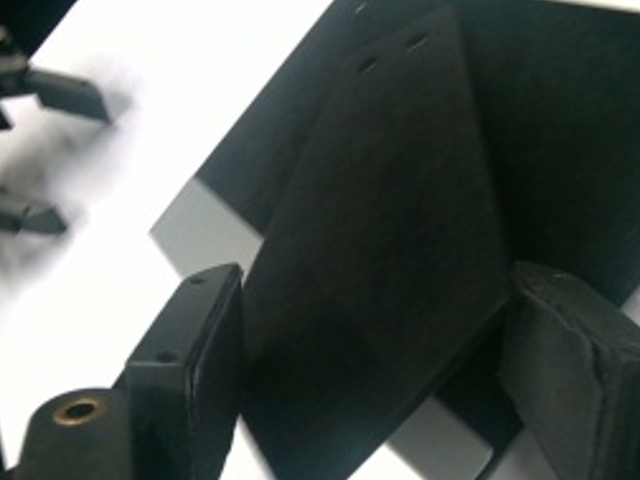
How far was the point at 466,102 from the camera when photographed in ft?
0.430

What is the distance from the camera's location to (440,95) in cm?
13.7

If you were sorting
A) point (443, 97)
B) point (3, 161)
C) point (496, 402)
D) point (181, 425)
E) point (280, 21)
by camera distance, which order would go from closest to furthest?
1. point (181, 425)
2. point (496, 402)
3. point (443, 97)
4. point (280, 21)
5. point (3, 161)

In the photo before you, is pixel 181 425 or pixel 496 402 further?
pixel 496 402

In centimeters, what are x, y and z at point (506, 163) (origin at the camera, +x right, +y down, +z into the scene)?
(4.6, -1.9, 13.6)

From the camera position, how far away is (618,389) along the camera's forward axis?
0.204 feet

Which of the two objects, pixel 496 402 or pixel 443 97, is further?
pixel 443 97

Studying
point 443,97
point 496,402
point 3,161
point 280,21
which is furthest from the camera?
point 3,161

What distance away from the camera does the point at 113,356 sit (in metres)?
0.198

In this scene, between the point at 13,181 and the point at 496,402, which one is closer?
the point at 496,402

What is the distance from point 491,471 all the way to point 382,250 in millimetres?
49

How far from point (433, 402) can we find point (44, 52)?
43.2 cm

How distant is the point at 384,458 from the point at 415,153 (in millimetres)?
70

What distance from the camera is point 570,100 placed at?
0.134 m

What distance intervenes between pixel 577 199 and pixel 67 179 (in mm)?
262

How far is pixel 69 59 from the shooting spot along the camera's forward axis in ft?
1.262

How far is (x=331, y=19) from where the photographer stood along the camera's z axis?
0.213 m

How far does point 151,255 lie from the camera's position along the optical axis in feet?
0.704

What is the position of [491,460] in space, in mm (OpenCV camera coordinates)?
(34, 44, 106)

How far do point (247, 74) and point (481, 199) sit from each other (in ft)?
0.501

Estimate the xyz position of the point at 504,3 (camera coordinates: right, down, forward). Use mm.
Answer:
(54, -69, 163)

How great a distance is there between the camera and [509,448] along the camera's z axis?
0.346ft

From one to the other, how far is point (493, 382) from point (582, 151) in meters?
0.057
